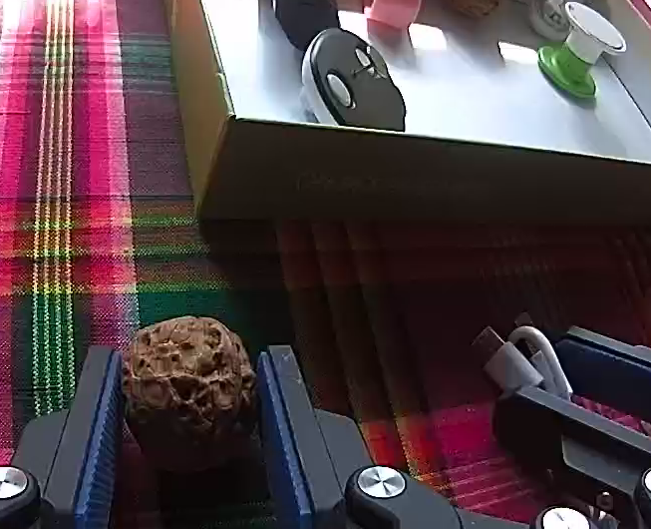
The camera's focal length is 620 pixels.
### Note to self: check how much farther the box at x=465, y=181 is from the camera than the walnut at x=188, y=395. Reply in plain English.
Approximately 5.9 cm.

### distance from camera to the point at x=350, y=83? Reply in plain English.
17.2 cm or so.

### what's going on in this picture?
a gripper with blue-lined jaws is around a walnut over a colorful plaid cloth, with an open box of small items behind it and another gripper holding a white cable off to the right.

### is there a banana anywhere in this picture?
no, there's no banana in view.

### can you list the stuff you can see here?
there's a walnut, a white cable, dark grippers with blue pads, a plaid cloth, and an open box with a rounded black item, something pink and a green and white stand-like piece in it.

